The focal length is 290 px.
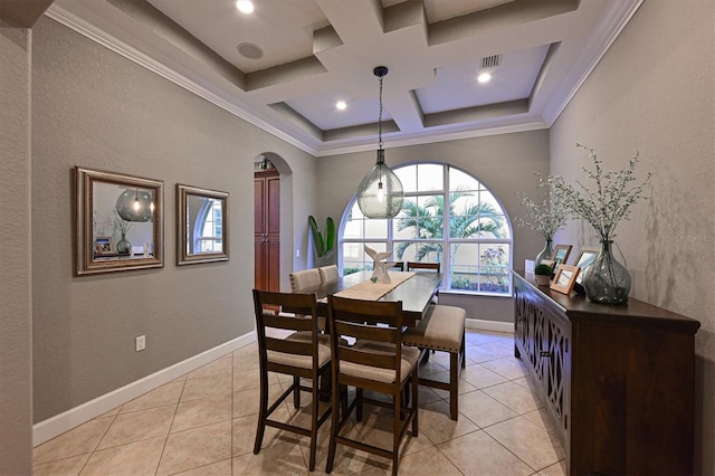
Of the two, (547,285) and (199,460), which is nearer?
(199,460)

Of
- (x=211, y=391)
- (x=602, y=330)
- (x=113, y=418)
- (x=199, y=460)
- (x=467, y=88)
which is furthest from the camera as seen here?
(x=467, y=88)

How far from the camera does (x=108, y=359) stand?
2.29 metres

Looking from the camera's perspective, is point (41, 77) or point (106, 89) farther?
point (106, 89)

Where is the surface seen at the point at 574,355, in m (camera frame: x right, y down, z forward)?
(1.11, 0.60, 1.51)

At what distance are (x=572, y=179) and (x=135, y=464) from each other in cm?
421

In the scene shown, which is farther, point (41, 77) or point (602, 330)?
point (41, 77)

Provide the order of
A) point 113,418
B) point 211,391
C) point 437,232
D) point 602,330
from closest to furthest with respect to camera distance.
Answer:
point 602,330
point 113,418
point 211,391
point 437,232

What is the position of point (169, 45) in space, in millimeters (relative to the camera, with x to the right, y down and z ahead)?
(-1547, -1584, 2424)

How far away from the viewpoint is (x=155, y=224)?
262 cm

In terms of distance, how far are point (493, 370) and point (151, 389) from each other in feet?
10.5

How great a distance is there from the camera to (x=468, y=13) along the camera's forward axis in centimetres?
234

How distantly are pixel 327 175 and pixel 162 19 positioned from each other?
3.13 meters

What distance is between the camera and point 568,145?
3189 millimetres

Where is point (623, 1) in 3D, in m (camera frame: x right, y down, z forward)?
(1.72, -1.52, 1.90)

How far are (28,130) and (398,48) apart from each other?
2.42 metres

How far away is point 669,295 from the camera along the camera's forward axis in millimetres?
1570

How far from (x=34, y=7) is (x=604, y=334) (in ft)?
9.53

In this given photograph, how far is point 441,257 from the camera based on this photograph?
4.66m

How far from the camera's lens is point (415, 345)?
7.23 feet

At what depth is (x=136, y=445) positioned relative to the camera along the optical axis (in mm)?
1912

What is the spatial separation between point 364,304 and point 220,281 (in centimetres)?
233

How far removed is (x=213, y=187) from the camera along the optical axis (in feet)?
10.5
